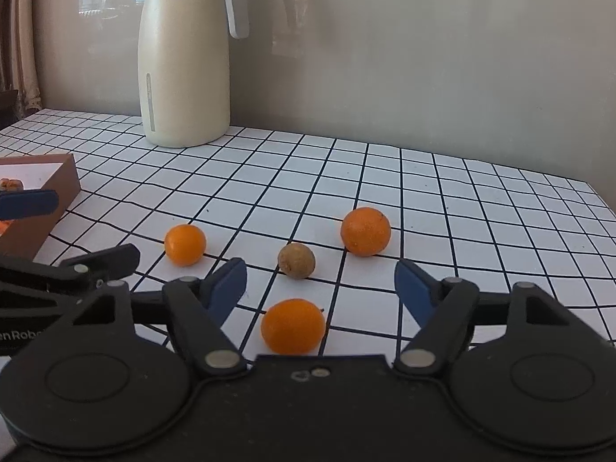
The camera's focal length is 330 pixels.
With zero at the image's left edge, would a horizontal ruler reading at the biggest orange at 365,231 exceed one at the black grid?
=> no
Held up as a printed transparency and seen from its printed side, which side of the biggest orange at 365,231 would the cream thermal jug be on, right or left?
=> left
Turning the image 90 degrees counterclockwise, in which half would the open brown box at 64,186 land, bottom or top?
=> bottom
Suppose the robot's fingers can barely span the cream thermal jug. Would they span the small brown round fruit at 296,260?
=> yes
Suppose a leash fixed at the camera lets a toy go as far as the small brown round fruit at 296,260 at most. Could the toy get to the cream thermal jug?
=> no
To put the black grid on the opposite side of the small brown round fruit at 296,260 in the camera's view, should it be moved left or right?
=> left
